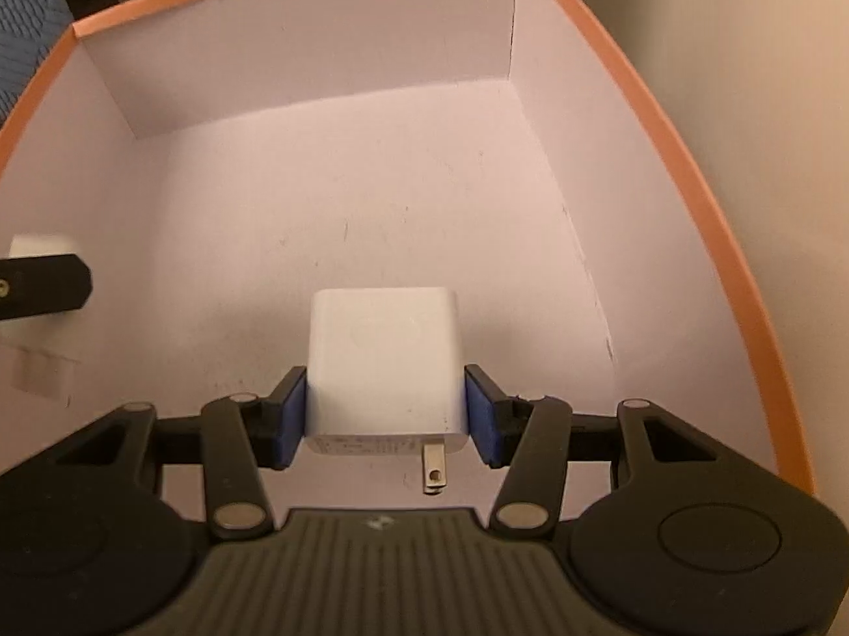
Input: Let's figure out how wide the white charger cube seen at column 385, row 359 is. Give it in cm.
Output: 4.2 centimetres
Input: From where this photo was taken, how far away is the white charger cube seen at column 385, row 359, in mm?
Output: 126 millimetres
